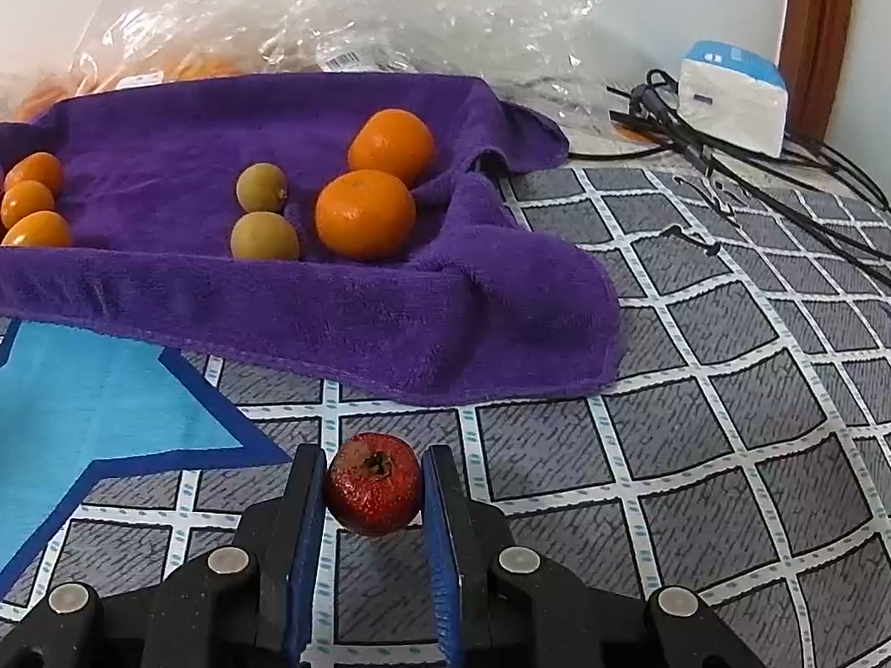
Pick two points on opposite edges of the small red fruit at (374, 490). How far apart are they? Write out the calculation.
Physical span: about 2.3 cm
Edges: (374, 432), (374, 536)
Apparent span = 536 - 432 = 104 px
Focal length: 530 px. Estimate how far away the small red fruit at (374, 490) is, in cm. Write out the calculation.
Depth = focal length * physical span / apparent span = 530 * 2.3 / 104 = 11.7 cm
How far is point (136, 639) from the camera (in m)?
0.063
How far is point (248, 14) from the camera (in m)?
0.376
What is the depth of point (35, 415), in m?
0.166
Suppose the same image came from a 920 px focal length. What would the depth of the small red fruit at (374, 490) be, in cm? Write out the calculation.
Depth = focal length * physical span / apparent span = 920 * 2.3 / 104 = 20.3 cm
